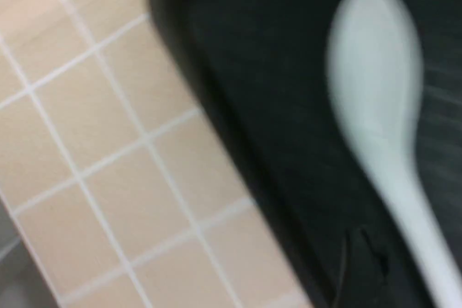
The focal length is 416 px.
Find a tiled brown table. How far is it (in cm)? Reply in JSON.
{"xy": [98, 138], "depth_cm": 21.2}
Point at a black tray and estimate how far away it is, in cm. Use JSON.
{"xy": [258, 115], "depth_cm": 20.4}
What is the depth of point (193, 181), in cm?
20.8
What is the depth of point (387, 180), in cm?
19.9
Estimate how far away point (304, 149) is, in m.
0.203
